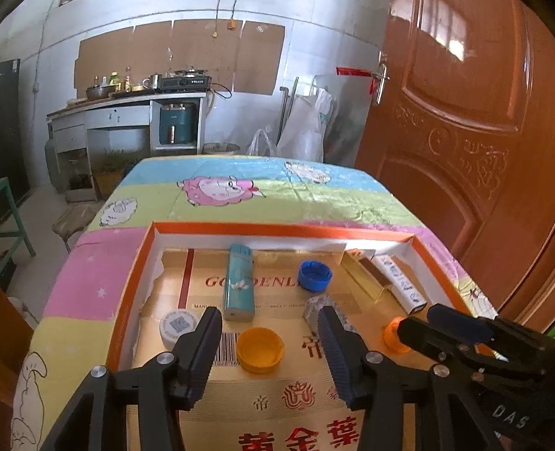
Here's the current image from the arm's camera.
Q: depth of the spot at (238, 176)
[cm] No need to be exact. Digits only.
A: 40
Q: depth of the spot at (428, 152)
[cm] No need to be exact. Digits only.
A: 61
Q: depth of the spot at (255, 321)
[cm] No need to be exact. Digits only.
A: 16
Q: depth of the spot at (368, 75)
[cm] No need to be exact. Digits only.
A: 120
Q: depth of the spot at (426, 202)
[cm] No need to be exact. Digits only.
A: 63
